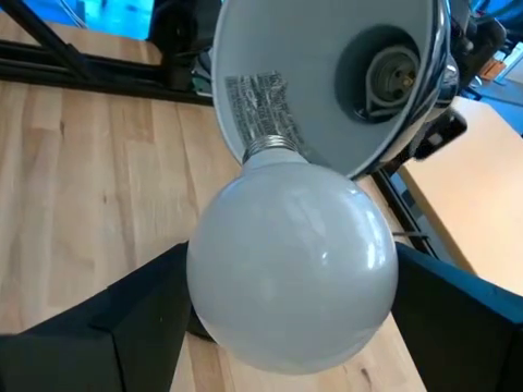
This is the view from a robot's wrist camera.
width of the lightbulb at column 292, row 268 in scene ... 5 cm
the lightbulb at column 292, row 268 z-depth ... 8 cm
